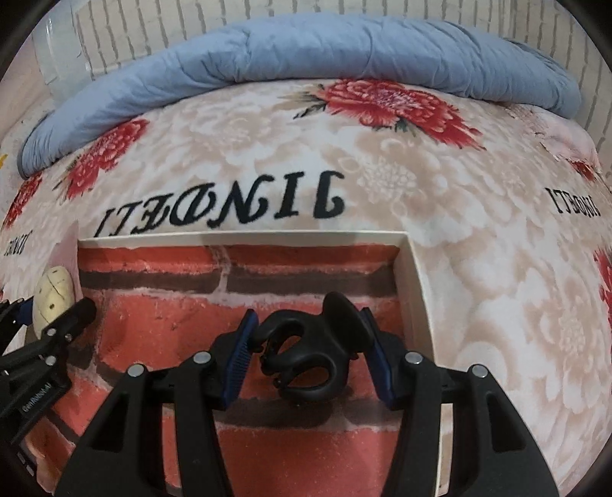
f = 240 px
Query: What's the z-distance of the beige blanket located at (497, 267) from the camera? Answer in cm.
Result: I'd say 14.1 centimeters.
Query: Tell me by how much the spot at (288, 51) is farther from the camera than the spot at (464, 241). Answer in cm.
Result: The spot at (288, 51) is farther by 17.7 centimeters.
Query: Where along the depth axis is the spot at (305, 362), counting from the camera? Answer in cm.
Result: That's 8.7 centimeters.
Query: Say the depth of the spot at (488, 199). Answer in cm.
Result: It's 18.1 centimeters away.
Query: what depth is the spot at (318, 131) at
Answer in cm.
Result: Maybe 24.9 centimeters.
Query: How far into the scene is the spot at (380, 292), counting from the camera? Answer in cm.
Result: About 14.6 centimeters.
